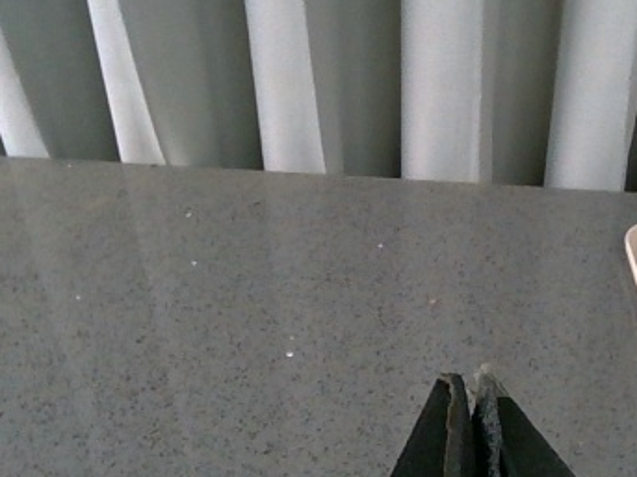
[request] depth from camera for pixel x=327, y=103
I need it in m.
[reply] About 0.640m
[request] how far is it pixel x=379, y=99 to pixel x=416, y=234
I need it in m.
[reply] About 0.147m
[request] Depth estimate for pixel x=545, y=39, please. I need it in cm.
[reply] About 60.4cm
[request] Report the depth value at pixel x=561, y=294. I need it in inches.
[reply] About 20.0in
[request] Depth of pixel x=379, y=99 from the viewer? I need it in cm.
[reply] About 66.3cm
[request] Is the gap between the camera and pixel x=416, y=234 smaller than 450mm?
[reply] No
